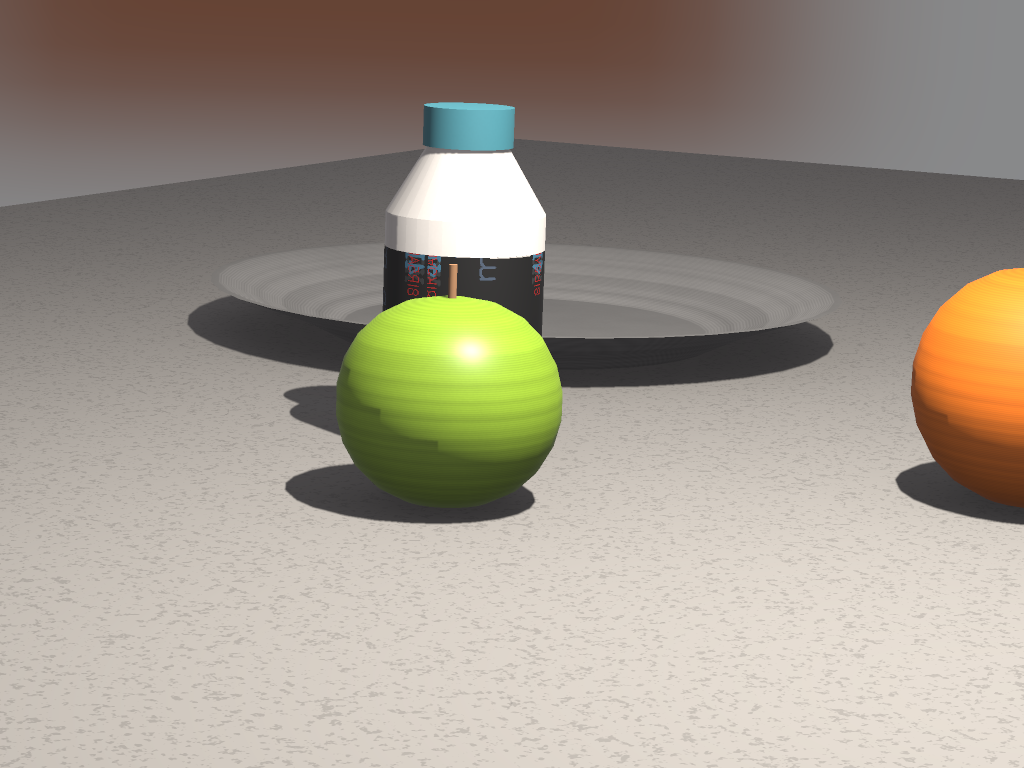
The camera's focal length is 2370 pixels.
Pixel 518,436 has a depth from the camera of 27.2 inches.
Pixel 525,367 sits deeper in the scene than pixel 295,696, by 6.1 inches.
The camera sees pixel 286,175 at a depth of 63.7 inches.
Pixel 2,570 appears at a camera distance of 24.9 inches.
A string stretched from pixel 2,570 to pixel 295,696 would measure 5.1 inches.
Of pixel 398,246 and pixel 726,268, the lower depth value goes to pixel 398,246.
